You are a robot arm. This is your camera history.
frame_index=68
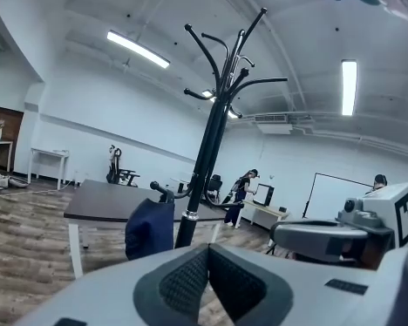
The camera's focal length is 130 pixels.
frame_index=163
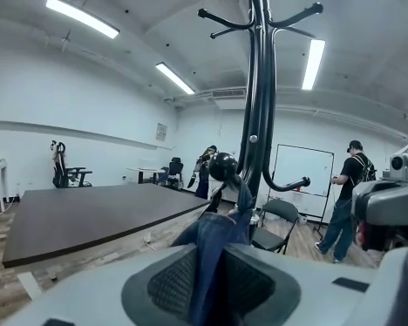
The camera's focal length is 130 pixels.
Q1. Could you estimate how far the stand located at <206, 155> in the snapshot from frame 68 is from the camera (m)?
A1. The estimated depth of the stand located at <206, 155> in the snapshot from frame 68 from the camera is 0.38 m.

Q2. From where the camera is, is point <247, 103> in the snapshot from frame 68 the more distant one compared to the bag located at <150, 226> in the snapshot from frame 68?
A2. Yes.

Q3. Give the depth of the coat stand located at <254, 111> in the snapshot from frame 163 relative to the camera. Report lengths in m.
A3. The coat stand located at <254, 111> in the snapshot from frame 163 has a depth from the camera of 0.19 m.

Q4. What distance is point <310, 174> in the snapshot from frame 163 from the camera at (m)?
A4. The z-distance from the camera to point <310, 174> in the snapshot from frame 163 is 2.28 m.

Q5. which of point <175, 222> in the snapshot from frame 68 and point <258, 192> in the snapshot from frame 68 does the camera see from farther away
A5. Looking at point <175, 222> in the snapshot from frame 68 and point <258, 192> in the snapshot from frame 68, the one further back is point <258, 192> in the snapshot from frame 68.

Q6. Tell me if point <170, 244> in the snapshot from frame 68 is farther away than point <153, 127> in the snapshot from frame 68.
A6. No.

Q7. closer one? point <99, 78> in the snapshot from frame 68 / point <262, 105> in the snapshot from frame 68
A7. Weighing point <99, 78> in the snapshot from frame 68 against point <262, 105> in the snapshot from frame 68 for camera distance, the nearer is point <99, 78> in the snapshot from frame 68.

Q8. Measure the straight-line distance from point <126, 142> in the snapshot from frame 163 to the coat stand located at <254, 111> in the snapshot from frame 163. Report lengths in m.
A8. The estimated distance from the coat stand located at <254, 111> in the snapshot from frame 163 to point <126, 142> in the snapshot from frame 163 is 3.78 m.

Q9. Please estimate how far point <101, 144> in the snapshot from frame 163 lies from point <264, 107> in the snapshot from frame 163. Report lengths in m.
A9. The segment joining point <101, 144> in the snapshot from frame 163 and point <264, 107> in the snapshot from frame 163 has a length of 3.55 m.

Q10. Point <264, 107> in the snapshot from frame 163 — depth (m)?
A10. Along the camera's viewing axis, point <264, 107> in the snapshot from frame 163 is 0.19 m out.

